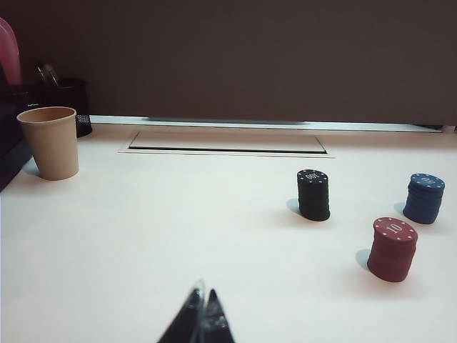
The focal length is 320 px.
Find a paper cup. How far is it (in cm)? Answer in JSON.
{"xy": [51, 141], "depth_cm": 46.0}
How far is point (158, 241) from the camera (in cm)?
37.2
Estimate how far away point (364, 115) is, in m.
0.715
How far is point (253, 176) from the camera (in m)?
0.527
